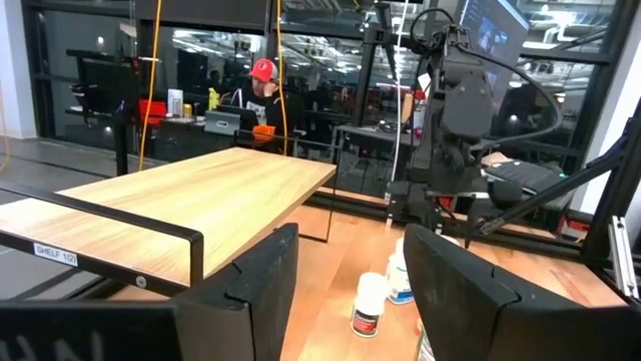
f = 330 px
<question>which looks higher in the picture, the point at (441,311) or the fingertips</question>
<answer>In the picture, the fingertips appear higher than the point at (441,311).</answer>
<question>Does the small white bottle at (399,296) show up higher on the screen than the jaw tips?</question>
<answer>No.</answer>
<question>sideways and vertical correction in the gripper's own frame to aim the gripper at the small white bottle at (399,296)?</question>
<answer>It's 9.2 cm to the right and 23.9 cm down.</answer>
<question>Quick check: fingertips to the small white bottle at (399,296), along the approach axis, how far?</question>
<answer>About 26.7 cm along the axis.</answer>
